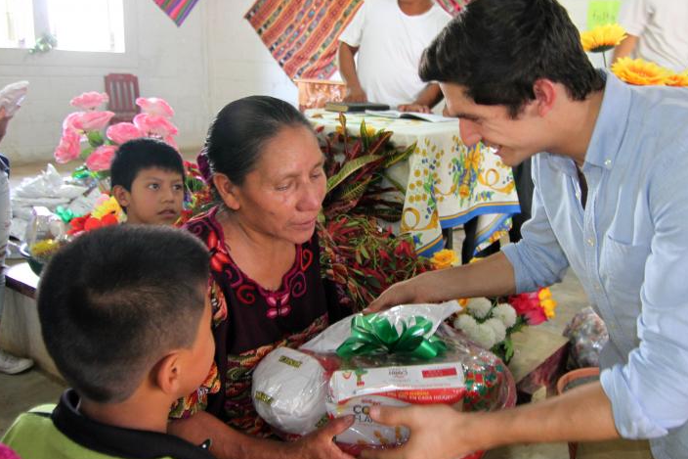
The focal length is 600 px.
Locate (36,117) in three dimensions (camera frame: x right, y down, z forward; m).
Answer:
(-3.72, -1.36, 7.49)

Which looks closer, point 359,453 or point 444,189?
point 359,453

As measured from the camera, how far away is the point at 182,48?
867 centimetres

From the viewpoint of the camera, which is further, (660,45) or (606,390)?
(660,45)

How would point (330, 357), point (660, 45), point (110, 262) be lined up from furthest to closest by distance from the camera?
point (660, 45)
point (330, 357)
point (110, 262)

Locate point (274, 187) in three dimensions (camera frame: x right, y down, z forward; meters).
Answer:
(-0.15, -0.09, 1.26)

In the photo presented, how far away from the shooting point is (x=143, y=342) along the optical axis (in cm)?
87

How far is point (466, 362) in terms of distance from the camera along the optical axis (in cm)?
125

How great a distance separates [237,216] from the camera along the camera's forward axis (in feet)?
4.42

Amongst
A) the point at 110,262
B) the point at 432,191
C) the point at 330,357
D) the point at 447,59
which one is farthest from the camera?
the point at 432,191

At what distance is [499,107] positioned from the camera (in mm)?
983

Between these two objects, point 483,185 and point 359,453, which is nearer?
point 359,453

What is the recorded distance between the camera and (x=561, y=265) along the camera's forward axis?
142 cm

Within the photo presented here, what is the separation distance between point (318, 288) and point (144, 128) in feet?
5.76

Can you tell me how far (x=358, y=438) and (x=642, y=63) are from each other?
1694 millimetres

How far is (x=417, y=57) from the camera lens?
11.6 ft

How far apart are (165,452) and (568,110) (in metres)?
0.82

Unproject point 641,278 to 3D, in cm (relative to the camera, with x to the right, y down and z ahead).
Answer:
(52, 9, 101)

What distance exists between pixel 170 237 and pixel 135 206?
1.58 m

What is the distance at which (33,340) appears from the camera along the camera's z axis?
9.46 ft

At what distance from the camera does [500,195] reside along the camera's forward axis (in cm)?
301

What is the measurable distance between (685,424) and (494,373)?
369mm

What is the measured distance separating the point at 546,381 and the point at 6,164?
2.56 metres
